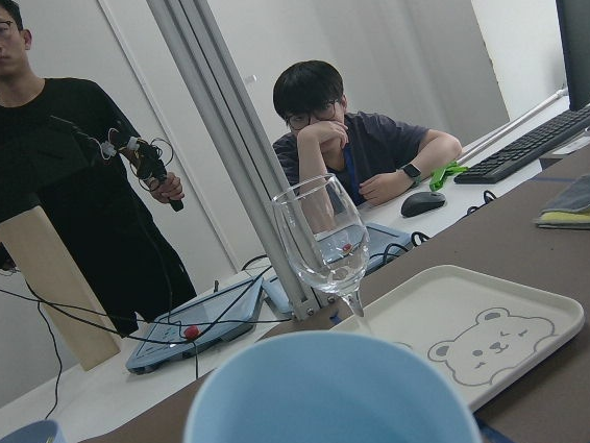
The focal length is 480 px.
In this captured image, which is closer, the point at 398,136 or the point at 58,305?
the point at 58,305

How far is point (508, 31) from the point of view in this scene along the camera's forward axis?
86.62 inches

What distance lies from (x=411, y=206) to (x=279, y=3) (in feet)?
5.886

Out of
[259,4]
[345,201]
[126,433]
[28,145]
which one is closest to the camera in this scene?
[345,201]

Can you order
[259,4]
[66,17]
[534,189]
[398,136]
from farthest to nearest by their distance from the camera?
1. [259,4]
2. [66,17]
3. [398,136]
4. [534,189]

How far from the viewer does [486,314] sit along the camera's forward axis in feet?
1.590

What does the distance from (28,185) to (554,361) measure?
3.485 feet

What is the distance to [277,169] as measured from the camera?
0.608 meters

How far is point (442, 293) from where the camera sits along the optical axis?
56.0cm

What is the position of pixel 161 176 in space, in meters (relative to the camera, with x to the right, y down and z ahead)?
(-0.350, -0.117, 1.265)

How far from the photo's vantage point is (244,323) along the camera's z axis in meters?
0.929

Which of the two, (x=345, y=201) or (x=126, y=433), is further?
(x=126, y=433)

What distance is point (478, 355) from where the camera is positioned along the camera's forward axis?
1.416 feet

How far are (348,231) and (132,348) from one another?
0.888 meters

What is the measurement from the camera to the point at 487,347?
43.7cm

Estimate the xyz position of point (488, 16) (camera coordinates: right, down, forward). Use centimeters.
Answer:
(85.0, -90.4, 215.3)

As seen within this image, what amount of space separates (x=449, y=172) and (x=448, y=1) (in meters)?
1.263

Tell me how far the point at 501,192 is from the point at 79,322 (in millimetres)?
997

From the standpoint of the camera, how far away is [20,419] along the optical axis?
1037 mm

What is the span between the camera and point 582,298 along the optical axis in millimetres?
447

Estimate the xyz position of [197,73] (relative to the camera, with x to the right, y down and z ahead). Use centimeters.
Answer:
(-11.5, -17.5, 57.3)

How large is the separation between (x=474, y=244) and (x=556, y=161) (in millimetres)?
383

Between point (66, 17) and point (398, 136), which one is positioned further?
point (66, 17)
